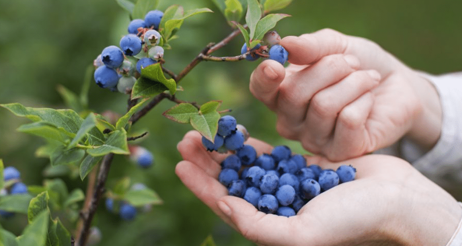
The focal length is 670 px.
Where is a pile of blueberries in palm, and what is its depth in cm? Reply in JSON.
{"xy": [271, 172], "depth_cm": 50.8}
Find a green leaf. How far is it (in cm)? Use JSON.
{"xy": [46, 131], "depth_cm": 40.5}
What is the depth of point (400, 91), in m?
0.617
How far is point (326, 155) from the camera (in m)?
0.577
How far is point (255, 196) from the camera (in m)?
0.492
